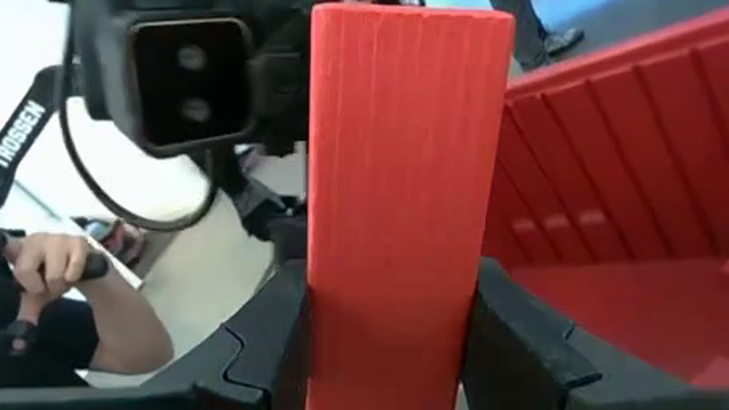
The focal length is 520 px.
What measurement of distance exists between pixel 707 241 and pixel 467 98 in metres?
0.433

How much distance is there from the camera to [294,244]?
2.307 feet

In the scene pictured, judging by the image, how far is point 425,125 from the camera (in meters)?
0.082

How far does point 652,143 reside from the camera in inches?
15.22

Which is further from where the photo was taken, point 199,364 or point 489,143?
point 489,143

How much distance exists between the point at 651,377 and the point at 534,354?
1.3cm

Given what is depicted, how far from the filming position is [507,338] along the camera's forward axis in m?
0.076

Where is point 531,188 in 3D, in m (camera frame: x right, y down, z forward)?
(0.146, -0.015, 0.463)

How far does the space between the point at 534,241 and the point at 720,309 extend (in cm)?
15.5

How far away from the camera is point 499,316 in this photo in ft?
0.260

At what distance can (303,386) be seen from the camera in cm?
8.9

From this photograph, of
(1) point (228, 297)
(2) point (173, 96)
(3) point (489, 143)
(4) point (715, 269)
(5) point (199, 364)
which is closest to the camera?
(5) point (199, 364)

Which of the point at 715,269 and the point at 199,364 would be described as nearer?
the point at 199,364

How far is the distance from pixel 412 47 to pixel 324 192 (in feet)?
0.087

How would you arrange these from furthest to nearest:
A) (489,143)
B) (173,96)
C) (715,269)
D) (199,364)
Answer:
(715,269) → (173,96) → (489,143) → (199,364)

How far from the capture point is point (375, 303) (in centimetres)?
9.3

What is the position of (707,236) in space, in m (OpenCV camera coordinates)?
(0.272, 0.025, 0.421)

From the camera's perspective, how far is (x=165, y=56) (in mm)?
162

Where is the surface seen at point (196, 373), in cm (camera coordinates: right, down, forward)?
(-2.0, 2.0, 6.0)

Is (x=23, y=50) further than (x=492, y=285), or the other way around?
(x=23, y=50)

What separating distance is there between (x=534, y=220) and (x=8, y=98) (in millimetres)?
3789

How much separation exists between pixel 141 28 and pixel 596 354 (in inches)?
5.90

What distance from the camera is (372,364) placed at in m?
0.098
